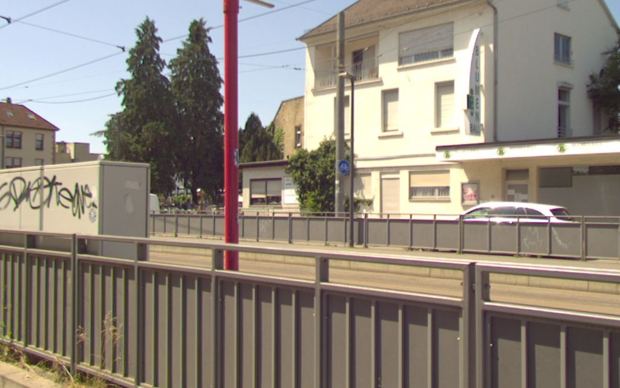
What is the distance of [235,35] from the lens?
10.9ft

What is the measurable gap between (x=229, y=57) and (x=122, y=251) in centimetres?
149

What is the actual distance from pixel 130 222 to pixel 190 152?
46.8 m

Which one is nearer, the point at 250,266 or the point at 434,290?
the point at 434,290

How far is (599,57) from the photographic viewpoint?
3072cm

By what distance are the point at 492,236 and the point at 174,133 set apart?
128 ft

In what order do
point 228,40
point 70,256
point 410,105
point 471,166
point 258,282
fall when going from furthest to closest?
1. point 410,105
2. point 471,166
3. point 258,282
4. point 70,256
5. point 228,40

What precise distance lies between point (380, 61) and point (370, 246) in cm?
1539

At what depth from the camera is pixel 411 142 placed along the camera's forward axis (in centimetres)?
2820

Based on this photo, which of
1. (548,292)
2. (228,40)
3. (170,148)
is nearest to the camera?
(228,40)

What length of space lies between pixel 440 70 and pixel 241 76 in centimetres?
2514

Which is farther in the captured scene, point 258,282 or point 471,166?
point 471,166

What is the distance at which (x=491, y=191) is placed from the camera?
83.9ft

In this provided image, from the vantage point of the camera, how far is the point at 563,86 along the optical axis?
28.3m

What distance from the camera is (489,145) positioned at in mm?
23294

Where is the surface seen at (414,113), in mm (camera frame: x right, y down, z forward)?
(4886, -3644, 28111)

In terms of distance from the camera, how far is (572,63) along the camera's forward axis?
2925 cm

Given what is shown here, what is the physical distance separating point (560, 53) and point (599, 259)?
23070mm

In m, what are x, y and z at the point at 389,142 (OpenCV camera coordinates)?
(3.83, -2.39, 29.02)

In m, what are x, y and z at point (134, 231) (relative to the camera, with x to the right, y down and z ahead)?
(-1.16, 0.24, 4.07)

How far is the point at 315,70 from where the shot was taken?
32.5 metres

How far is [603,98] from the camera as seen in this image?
2972 centimetres

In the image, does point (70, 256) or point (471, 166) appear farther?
point (471, 166)
